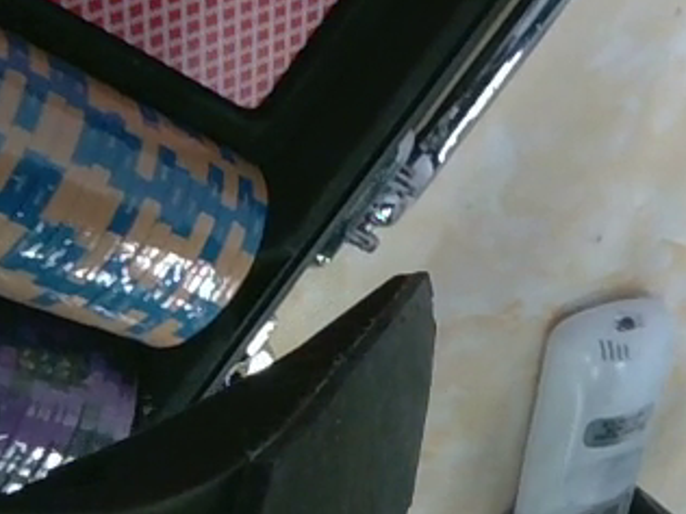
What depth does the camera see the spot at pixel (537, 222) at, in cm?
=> approximately 26.6 centimetres
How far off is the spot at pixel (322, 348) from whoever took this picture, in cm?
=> approximately 11.6 centimetres
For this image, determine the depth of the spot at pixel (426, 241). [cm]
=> approximately 25.3 centimetres
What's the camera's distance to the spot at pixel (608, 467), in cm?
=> approximately 30.8 centimetres
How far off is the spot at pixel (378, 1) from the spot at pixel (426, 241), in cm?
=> approximately 8.5 centimetres
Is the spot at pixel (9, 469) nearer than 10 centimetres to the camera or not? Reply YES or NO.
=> NO
